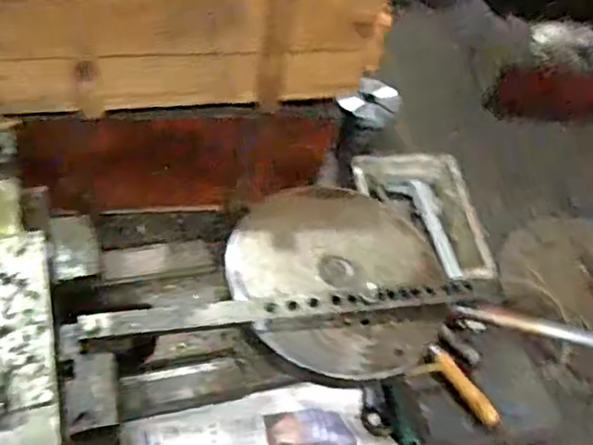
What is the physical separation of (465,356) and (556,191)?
4.401 ft

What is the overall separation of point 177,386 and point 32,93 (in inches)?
11.35

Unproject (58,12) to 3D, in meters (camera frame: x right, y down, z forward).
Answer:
(-0.197, -0.174, 0.513)

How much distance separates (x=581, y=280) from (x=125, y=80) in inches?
61.63

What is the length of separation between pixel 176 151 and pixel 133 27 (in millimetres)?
213

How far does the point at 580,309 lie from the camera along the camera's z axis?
1.825 m

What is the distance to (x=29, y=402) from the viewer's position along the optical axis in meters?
0.404

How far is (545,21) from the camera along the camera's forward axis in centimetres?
209.9

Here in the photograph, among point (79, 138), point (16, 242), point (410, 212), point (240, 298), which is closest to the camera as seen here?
point (16, 242)

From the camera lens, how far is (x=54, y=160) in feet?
2.344

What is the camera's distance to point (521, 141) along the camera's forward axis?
1.968 metres

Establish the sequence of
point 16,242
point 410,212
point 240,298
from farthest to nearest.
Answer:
point 410,212, point 240,298, point 16,242

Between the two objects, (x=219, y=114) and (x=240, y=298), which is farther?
(x=219, y=114)

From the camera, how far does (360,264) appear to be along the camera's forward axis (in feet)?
1.980

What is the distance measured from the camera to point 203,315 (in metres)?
0.519

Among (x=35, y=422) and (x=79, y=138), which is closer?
(x=35, y=422)

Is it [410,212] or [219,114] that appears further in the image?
[410,212]

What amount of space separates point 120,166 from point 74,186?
0.058 m

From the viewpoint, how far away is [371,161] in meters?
0.823

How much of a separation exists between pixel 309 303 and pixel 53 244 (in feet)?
0.732

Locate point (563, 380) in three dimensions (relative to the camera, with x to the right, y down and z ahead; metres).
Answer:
(0.566, 0.337, 1.498)

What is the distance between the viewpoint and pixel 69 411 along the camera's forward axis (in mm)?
465

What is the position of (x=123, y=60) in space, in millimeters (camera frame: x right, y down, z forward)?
(-154, -144, 559)
